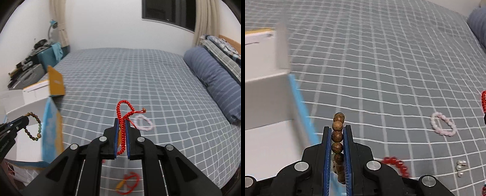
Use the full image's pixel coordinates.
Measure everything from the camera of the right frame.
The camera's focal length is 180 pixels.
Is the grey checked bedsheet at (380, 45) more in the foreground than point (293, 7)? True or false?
true
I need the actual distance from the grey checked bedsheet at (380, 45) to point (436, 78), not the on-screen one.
about 0.230 m
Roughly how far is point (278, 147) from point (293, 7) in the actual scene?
about 0.735 m
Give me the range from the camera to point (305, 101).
about 0.369 m
